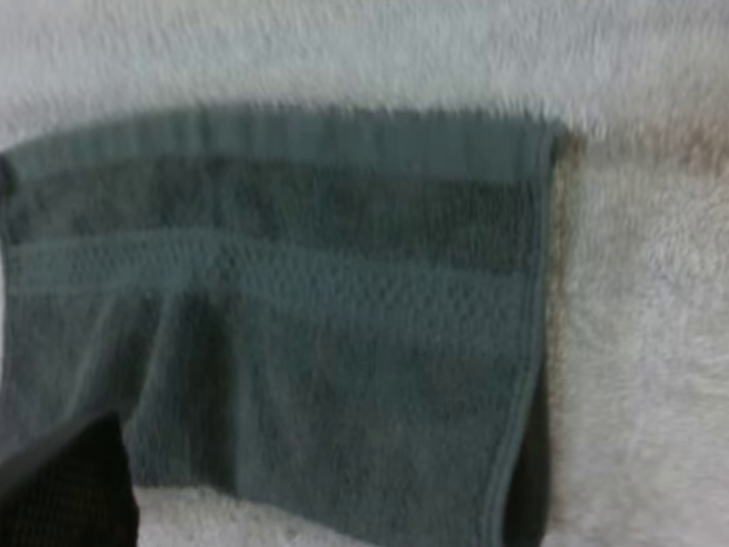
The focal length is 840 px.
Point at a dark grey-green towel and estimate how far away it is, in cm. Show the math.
Pixel: (295, 294)
Opposite edges: (259, 501), (273, 109)
Size in the image = sqrt((273 - 259)^2 + (501 - 109)^2) = 392 px
Physical size: about 15.0 cm
Depth = focal length * physical size / size in the image = 840 * 15.0 / 392 = 32.1 cm
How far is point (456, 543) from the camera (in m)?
0.279
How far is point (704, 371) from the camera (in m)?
0.232
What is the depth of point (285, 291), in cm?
31.3
